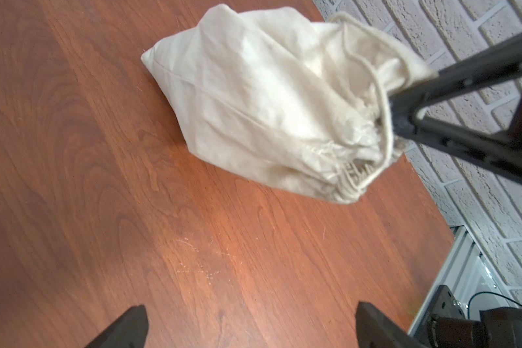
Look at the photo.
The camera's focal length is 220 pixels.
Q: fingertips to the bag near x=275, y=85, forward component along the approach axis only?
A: 9.9 cm
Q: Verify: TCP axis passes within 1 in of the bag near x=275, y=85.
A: nope
